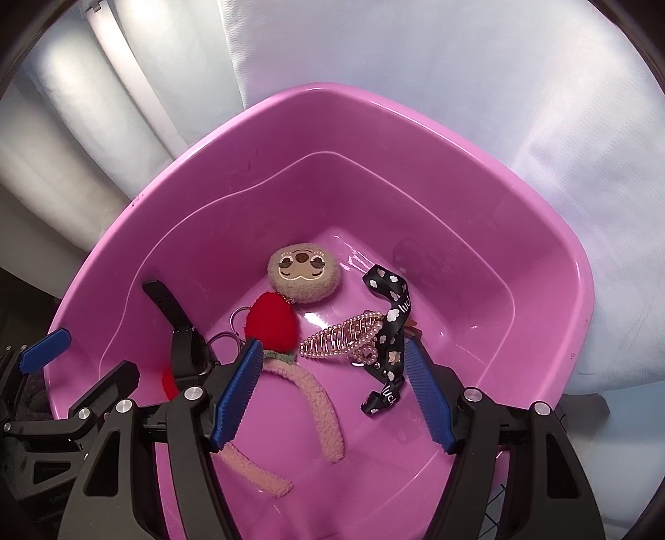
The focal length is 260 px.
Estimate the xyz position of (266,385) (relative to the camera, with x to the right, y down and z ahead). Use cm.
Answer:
(-7.3, 11.0, 25.3)

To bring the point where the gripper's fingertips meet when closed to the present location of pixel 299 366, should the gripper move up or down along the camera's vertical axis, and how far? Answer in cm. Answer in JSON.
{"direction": "down", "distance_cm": 4.5}

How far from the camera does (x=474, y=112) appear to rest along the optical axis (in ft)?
0.430

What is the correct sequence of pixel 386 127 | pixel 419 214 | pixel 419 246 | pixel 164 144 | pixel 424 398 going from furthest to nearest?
pixel 164 144, pixel 419 246, pixel 419 214, pixel 386 127, pixel 424 398

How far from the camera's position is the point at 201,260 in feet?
0.672

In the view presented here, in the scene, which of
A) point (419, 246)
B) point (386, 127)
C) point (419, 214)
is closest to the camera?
point (386, 127)

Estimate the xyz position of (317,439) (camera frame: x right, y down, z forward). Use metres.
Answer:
(-0.017, 0.163, 0.230)

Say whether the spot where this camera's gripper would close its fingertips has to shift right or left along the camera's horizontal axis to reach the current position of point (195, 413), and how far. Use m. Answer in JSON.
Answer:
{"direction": "left", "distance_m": 0.044}

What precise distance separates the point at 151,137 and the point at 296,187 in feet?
0.957

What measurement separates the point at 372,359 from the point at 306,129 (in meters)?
0.214

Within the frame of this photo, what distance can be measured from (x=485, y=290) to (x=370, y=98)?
0.532 feet

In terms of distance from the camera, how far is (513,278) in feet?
0.455

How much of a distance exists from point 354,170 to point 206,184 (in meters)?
0.121

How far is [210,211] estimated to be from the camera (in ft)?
0.593

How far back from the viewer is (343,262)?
0.971ft

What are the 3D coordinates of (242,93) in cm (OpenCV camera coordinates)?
(-7.3, -15.1, 15.2)

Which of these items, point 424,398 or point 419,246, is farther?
point 419,246

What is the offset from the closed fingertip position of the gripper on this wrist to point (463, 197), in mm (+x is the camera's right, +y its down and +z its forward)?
(79, -90, 9)

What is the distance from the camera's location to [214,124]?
1.048 feet

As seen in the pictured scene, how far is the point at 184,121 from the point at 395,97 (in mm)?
317

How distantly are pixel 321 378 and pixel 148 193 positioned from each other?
23.0 centimetres

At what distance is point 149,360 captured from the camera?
0.710ft

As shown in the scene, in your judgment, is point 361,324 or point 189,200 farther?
point 361,324

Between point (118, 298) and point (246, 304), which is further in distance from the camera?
point (246, 304)

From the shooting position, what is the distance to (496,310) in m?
0.161

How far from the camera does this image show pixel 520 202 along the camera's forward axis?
10.5cm

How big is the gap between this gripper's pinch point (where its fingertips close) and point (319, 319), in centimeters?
14.8
